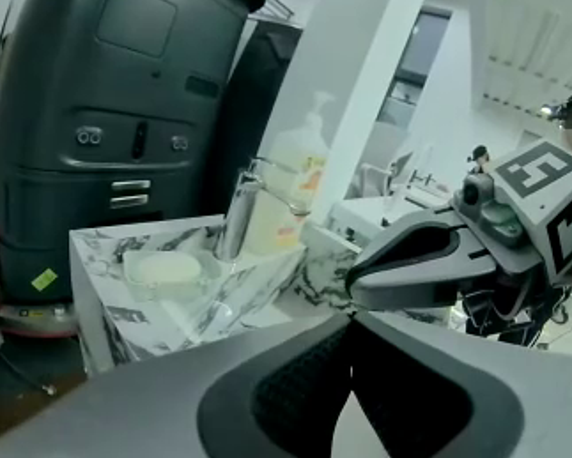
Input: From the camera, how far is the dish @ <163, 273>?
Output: 35.8 centimeters.
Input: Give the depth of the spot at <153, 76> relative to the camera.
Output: 52.8 centimeters.
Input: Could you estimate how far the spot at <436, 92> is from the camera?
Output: 440.1 centimeters.
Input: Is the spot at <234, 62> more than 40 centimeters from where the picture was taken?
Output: Yes.
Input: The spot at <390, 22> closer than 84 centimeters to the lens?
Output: Yes.
